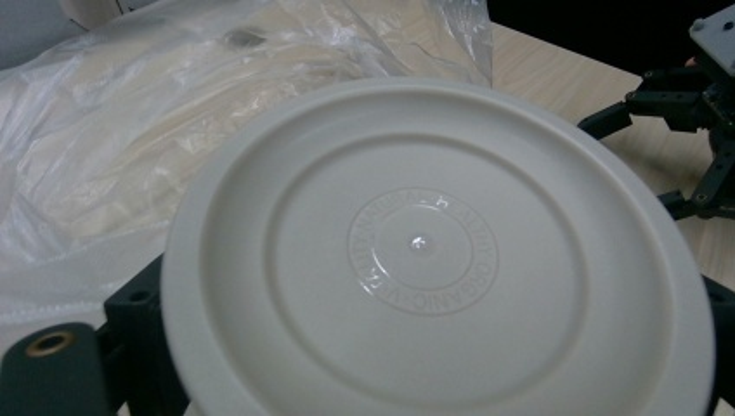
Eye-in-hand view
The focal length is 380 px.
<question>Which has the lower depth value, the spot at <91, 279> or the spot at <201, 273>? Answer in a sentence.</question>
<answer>Of the spot at <91, 279> and the spot at <201, 273>, the one in front from the camera's view is the spot at <201, 273>.</answer>
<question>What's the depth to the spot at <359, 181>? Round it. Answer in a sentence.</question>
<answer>Along the camera's viewing axis, the spot at <359, 181> is 0.09m out.</answer>
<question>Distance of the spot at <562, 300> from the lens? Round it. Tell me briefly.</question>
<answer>The spot at <562, 300> appears at a camera distance of 0.08m.</answer>
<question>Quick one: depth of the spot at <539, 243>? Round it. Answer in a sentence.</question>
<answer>The distance between the lens and the spot at <539, 243> is 0.08m.</answer>
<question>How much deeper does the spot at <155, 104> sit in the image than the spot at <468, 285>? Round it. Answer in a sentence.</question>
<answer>The spot at <155, 104> is more remote from the camera than the spot at <468, 285> by 0.22m.</answer>
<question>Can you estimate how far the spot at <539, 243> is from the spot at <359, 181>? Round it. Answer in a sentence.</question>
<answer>The vector from the spot at <359, 181> to the spot at <539, 243> has a length of 0.04m.</answer>
